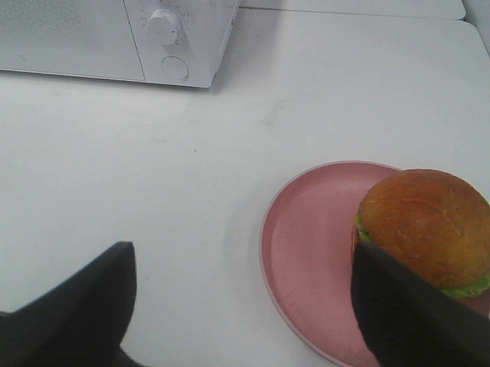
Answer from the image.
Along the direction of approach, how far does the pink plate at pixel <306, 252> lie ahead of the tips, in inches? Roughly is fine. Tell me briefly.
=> Roughly 8 inches ahead of the tips.
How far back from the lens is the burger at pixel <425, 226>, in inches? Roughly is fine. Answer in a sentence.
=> It's 11 inches away.
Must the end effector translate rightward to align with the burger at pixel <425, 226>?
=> yes
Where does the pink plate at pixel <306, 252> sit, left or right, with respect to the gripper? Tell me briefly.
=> Right, judging by the image.
